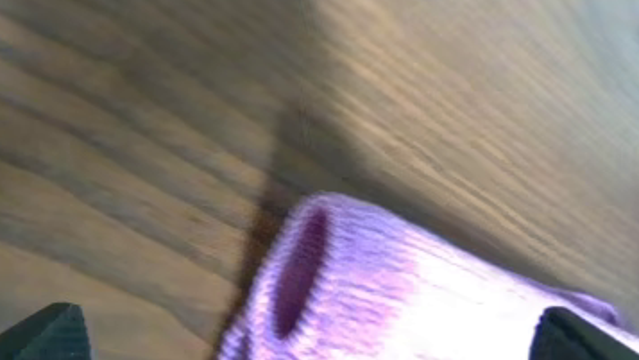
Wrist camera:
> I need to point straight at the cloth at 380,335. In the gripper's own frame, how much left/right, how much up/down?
23 mm right; 54 mm down
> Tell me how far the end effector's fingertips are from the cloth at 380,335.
About 78 mm
